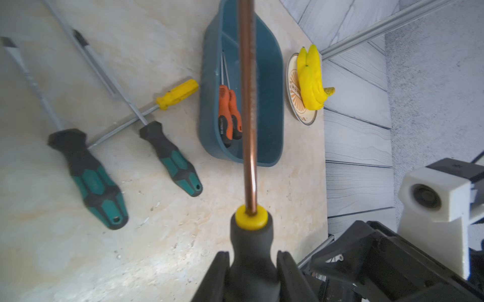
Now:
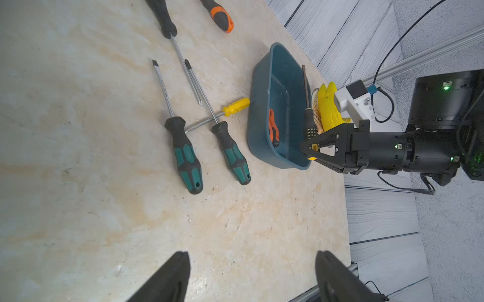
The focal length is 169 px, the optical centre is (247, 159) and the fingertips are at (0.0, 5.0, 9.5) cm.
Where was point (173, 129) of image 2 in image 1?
[64, 149]
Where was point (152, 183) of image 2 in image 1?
[46, 227]
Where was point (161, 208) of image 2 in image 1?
[68, 255]
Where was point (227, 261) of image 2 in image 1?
[180, 283]
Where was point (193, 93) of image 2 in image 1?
[101, 84]
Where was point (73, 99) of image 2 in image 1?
out of view
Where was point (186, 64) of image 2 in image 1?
[77, 38]
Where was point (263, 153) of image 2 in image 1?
[218, 153]
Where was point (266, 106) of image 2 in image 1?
[214, 92]
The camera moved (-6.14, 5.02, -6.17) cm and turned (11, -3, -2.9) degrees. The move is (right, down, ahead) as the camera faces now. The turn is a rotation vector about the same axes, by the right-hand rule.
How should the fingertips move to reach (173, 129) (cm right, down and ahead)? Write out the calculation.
In image 1: (64, 149)
Lens distortion: small
Corrected for the turn = (64, 149) rotated by (-11, 3, 2.9) degrees = (82, 173)
Disparity in x = 82 - 173 = -91 px
Pixels from centre = 82 - 247 = -165 px
Depth = (focal length · move right - pixels from centre · move ahead) / disparity = (169 · (-6.14) - (-165) · (-6.17)) / (-91) = (-1037.66 - 1018.05) / (-91) = -2055.71 / (-91) = 22.6 cm
Right of the camera ≈ -9.8 cm
Down from the camera ≈ -3.7 cm
Offset = (right, down, depth) - fingertips = (-9.8, -3.7, 22.6) - (0.0, 5.0, 9.5) = (-9.8, -8.7, 13.1) cm
Between the fingers? no
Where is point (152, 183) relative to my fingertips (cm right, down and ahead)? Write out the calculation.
In image 1: (46, 227)
Lens distortion: small
Corrected for the turn = (46, 227) rotated by (-11, 3, 2.9) degrees = (45, 252)
Disparity in x = 45 - 152 = -107 px
Pixels from centre = 45 - 247 = -202 px
Depth = (focal length · move right - pixels from centre · move ahead) / disparity = (169 · (-6.14) - (-202) · (-6.17)) / (-107) = (-1037.66 - 1246.34) / (-107) = -2284 / (-107) = 21.3 cm
Right of the camera ≈ -11.8 cm
Down from the camera ≈ 2.9 cm
Offset = (right, down, depth) - fingertips = (-11.8, 2.9, 21.3) - (0.0, 5.0, 9.5) = (-11.8, -2.1, 11.8) cm
Between the fingers? no
